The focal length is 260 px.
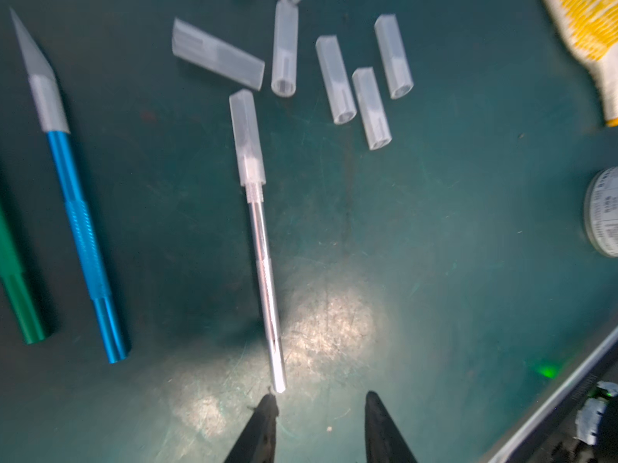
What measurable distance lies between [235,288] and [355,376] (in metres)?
0.088

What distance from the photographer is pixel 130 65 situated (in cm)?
12.3

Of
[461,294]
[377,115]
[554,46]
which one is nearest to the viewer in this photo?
[377,115]

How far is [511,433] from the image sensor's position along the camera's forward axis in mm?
190

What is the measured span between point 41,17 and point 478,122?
23.4 cm

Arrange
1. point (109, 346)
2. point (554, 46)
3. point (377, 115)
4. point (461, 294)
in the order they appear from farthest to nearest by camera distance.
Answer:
point (554, 46) > point (461, 294) > point (377, 115) > point (109, 346)

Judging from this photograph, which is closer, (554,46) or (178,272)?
(178,272)

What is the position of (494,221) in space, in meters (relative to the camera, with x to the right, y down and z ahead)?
(0.135, -0.006, 0.182)

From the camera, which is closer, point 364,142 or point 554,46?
point 364,142

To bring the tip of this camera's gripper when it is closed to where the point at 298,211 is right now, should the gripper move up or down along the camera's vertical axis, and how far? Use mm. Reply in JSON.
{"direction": "up", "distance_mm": 65}

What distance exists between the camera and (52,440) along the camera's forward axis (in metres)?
0.115

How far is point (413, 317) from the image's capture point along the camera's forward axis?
16.4 cm

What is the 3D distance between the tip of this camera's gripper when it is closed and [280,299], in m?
0.056

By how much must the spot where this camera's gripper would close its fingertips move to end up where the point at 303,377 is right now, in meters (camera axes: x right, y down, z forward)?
(-0.007, 0.023, 0.052)

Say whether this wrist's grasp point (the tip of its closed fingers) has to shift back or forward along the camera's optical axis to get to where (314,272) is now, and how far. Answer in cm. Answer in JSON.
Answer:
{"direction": "forward", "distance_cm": 5.4}

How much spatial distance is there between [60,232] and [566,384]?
36.0 centimetres

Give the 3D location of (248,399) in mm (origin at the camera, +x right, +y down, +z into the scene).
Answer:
(-32, 84, 136)

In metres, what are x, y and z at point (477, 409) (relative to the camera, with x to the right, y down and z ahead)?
(0.124, 0.123, 0.180)

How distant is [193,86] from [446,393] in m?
0.232

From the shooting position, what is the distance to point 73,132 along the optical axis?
118 millimetres

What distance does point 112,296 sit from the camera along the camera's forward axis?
12.1 centimetres

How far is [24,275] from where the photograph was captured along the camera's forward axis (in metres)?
0.111

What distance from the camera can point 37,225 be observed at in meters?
0.114

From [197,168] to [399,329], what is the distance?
14.6 cm

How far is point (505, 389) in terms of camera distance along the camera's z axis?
0.612ft

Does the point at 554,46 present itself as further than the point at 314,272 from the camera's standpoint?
Yes

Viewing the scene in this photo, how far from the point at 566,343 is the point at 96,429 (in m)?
0.327
